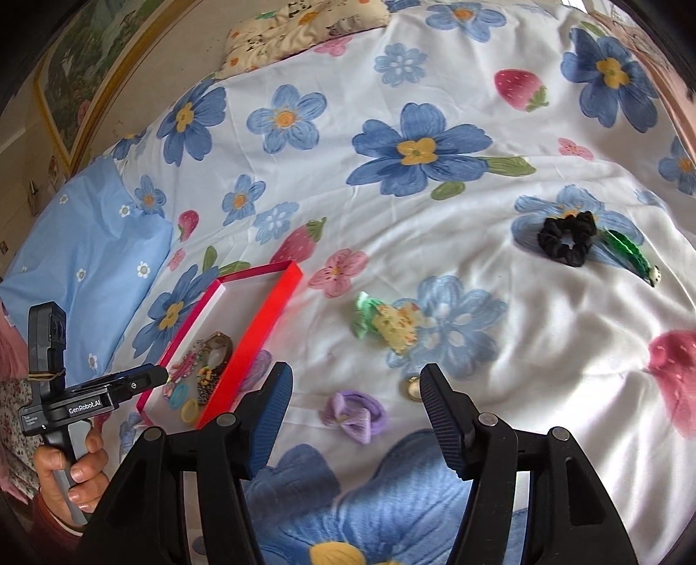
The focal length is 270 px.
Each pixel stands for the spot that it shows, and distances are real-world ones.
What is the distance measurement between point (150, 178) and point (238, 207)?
0.388 meters

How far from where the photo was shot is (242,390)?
0.260m

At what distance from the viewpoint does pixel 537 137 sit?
1.121ft

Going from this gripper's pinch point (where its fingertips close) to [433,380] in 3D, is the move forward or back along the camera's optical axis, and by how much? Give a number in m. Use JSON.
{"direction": "back", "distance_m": 0.029}

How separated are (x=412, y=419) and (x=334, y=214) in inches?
13.78

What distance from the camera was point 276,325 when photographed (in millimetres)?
316

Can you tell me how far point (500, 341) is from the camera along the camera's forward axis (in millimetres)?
185

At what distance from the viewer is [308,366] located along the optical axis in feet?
0.822

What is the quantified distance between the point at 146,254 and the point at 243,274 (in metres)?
0.492

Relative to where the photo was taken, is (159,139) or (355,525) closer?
(355,525)

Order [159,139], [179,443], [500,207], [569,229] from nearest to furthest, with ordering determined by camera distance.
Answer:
1. [179,443]
2. [569,229]
3. [500,207]
4. [159,139]

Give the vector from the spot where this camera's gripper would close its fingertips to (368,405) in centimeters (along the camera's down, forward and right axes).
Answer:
(4.2, 5.6, 1.0)

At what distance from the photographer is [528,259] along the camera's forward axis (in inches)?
8.32

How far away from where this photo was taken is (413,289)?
0.260 meters

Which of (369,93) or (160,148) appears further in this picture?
(160,148)

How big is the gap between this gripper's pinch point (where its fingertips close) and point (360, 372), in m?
0.098

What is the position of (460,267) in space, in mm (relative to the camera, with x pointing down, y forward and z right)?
(-30, 251, 107)

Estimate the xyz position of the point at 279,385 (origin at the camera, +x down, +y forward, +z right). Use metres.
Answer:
(0.035, 0.101, -0.030)

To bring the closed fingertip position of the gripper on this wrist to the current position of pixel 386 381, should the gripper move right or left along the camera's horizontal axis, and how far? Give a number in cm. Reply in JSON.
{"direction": "right", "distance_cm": 2.6}

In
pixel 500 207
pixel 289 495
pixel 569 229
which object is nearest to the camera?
pixel 289 495

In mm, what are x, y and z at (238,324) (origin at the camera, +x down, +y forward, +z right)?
(39, 361, -165)

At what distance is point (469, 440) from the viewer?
0.067 metres

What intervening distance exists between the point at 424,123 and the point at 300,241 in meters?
0.346

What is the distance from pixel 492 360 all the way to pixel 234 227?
58.5cm

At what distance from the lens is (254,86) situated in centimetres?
43.4

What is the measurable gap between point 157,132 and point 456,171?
803 millimetres

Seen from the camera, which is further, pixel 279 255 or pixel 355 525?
pixel 279 255
